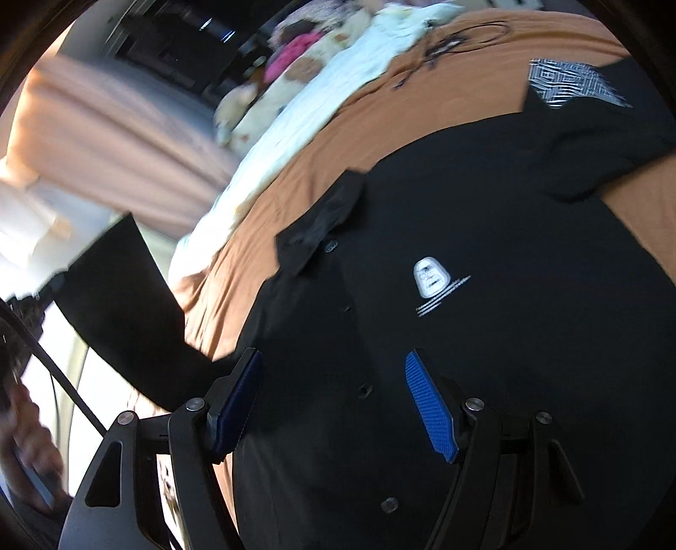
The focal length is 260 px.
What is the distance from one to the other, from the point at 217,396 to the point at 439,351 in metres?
0.16

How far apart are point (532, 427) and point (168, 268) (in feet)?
4.93

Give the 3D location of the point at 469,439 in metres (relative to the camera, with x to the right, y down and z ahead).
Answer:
(0.041, 0.047, 0.064)

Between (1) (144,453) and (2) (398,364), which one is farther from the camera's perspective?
(2) (398,364)

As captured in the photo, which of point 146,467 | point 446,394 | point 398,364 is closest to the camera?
point 146,467

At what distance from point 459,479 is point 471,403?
3.3 centimetres

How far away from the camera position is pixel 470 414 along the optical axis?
2.86 inches

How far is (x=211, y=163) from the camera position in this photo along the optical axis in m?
1.22

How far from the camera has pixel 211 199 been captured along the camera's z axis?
4.532 ft

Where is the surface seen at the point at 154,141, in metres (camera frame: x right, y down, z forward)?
(-0.984, -0.783, 1.032)

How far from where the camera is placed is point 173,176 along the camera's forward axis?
3.993 ft

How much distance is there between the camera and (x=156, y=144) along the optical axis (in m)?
1.05

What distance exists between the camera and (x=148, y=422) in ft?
0.22

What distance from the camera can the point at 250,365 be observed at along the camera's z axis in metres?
0.11

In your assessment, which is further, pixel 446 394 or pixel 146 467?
pixel 446 394

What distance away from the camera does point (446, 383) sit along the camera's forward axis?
0.307 feet
